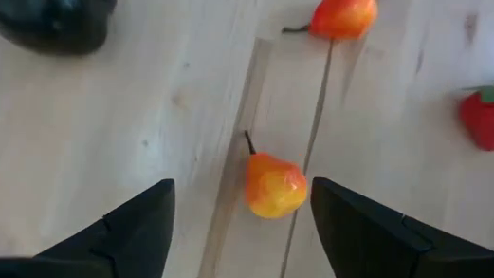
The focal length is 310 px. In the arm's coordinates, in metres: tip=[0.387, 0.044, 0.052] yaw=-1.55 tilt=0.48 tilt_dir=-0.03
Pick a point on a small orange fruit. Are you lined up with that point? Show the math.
Small orange fruit: pixel (275, 184)
Going straight down, the gripper lands at: (237, 189)
Error right in the picture ~ 0.016 m
Error up in the picture ~ 0.004 m
Picture right, in the arm's axes = (cos(yaw), sin(yaw)) = (cos(-1.55), sin(-1.55)) = (0.021, -1.000)
Picture up, in the arm's axes = (-sin(yaw), cos(yaw)) = (1.000, 0.021)
Move = error right * picture right + error up * picture up = 0.016 * (0.021, -1.000) + 0.004 * (1.000, 0.021) = (0.004, -0.016) m
New position = tip + move = (0.387, 0.044) + (0.004, -0.016) = (0.391, 0.028) m
Length of the move = sqrt(0.004**2 + (-0.016)**2) = 0.016 m
Lined up (within 0.02 m)? 0.016 < 0.02, so yes
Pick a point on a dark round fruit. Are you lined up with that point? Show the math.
Dark round fruit: pixel (47, 8)
Going straight down, the gripper lands at: (237, 189)
Error right in the picture ~ -0.084 m
Error up in the picture ~ 0.078 m
Picture right, in the arm's axes = (cos(yaw), sin(yaw)) = (cos(-1.55), sin(-1.55)) = (0.021, -1.000)
Picture up, in the arm's axes = (-sin(yaw), cos(yaw)) = (1.000, 0.021)
Move = error right * picture right + error up * picture up = -0.084 * (0.021, -1.000) + 0.078 * (1.000, 0.021) = (0.076, 0.086) m
New position = tip + move = (0.387, 0.044) + (0.076, 0.086) = (0.463, 0.130) m
Length of the move = sqrt(0.076**2 + 0.086**2) = 0.115 m
Lined up (within 0.02 m)? 0.115 >= 0.02, so no
